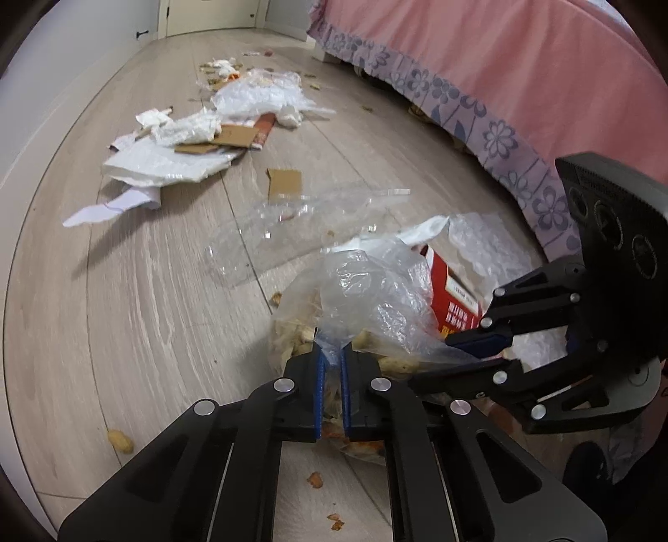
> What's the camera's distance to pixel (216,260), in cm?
~20.6 cm.
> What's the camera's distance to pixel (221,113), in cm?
~29.1 cm.
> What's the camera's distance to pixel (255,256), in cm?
~21.8 cm.
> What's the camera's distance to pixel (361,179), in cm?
~31.4 cm.
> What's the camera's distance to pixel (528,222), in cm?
~34.9 cm.
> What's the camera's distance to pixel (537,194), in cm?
~31.8 cm.
